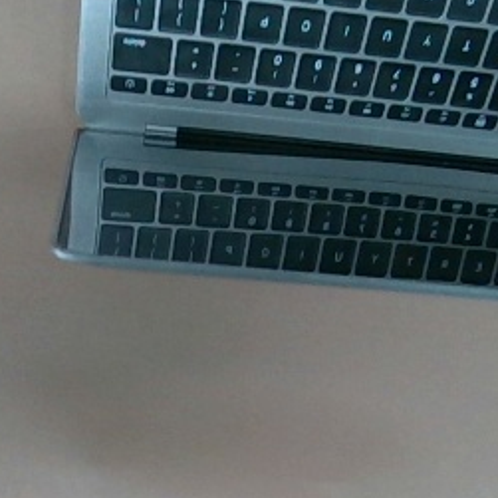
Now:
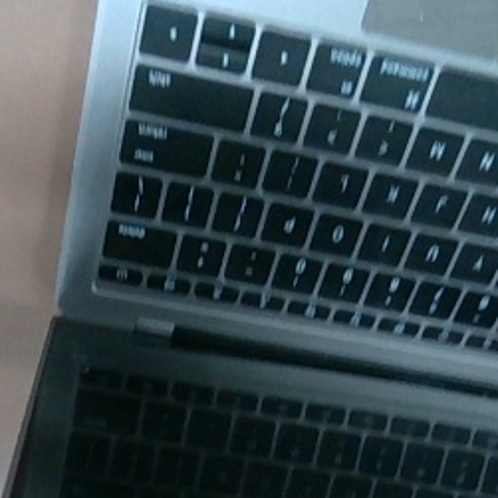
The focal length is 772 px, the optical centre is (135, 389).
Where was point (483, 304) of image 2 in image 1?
[435, 79]
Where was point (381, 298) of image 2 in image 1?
[349, 83]
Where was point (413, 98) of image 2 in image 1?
out of view
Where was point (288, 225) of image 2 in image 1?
[264, 22]
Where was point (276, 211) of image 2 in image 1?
[253, 10]
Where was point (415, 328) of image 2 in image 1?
[381, 107]
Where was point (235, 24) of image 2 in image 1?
out of view
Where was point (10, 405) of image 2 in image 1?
[46, 221]
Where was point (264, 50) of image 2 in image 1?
out of view
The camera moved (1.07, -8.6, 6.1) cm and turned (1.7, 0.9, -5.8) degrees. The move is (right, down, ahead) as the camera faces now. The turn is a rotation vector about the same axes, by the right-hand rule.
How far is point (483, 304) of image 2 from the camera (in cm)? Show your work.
Match in image 1: (435, 79)
Lens distortion: small
Corrected for the turn = (435, 79) rotated by (-1.7, -0.9, 5.8) degrees = (446, 138)
Parallax in y = 138 − 304 = -166 px
Pixels from centre = 138 − 389 = -251 px
Depth = (focal length × move down − pixels from centre × move ahead) / parallax = (772 × (-8.6) − (-251) × 6.1) / (-166) = (-6639.2 − (-1531.1)) / (-166) = -5108.1 / (-166) = 30.8 cm
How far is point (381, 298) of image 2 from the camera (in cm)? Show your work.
Match in image 1: (349, 83)
Lens distortion: small
Corrected for the turn = (349, 83) rotated by (-1.7, -0.9, 5.8) degrees = (362, 133)
Parallax in y = 133 − 298 = -165 px
Pixels from centre = 133 − 389 = -256 px
Depth = (focal length × move down − pixels from centre × move ahead) / parallax = (772 × (-8.6) − (-256) × 6.1) / (-165) = (-6639.2 − (-1561.6)) / (-165) = -5077.6 / (-165) = 30.8 cm
